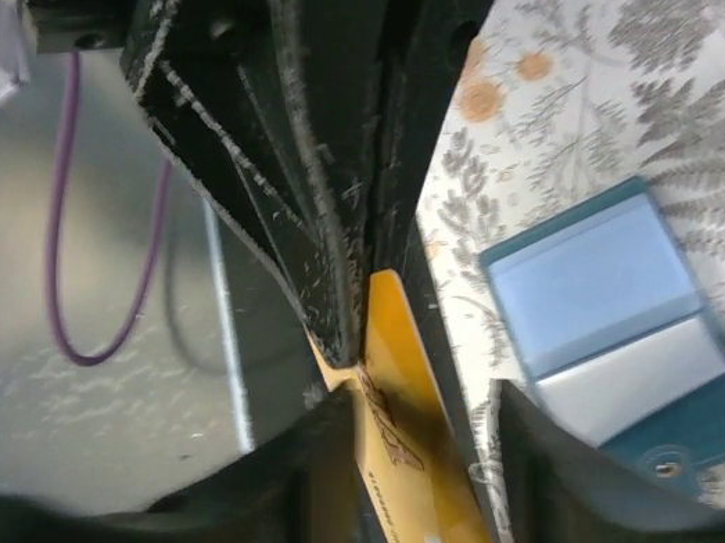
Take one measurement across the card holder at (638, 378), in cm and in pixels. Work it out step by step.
True size ≈ 16.2 cm
Edges: (551, 219), (699, 490)
Apparent size = √((699 − 551)² + (490 − 219)²) = 309 px
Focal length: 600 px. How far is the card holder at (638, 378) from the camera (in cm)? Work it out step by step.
Distance from the camera = focal length × true size ÷ apparent size = 600 × 16.2 ÷ 309 = 31.5 cm
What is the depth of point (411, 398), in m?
0.138
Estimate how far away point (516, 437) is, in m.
0.102
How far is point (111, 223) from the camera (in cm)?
49.6
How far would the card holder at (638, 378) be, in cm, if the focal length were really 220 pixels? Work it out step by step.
Distance from the camera = focal length × true size ÷ apparent size = 220 × 16.2 ÷ 309 = 11.5 cm
